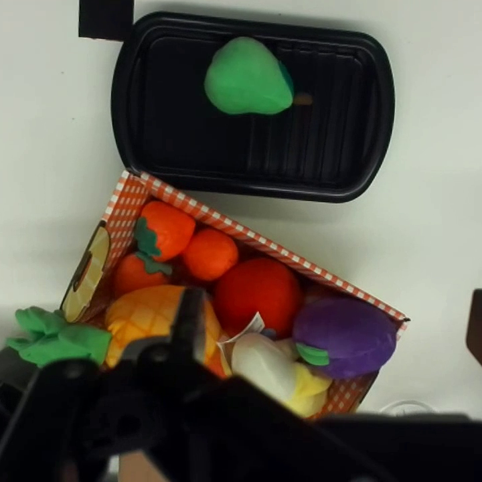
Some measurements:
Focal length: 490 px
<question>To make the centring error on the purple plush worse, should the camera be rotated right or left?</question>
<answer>left</answer>
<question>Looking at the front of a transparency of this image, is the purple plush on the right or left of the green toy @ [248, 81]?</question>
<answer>right</answer>
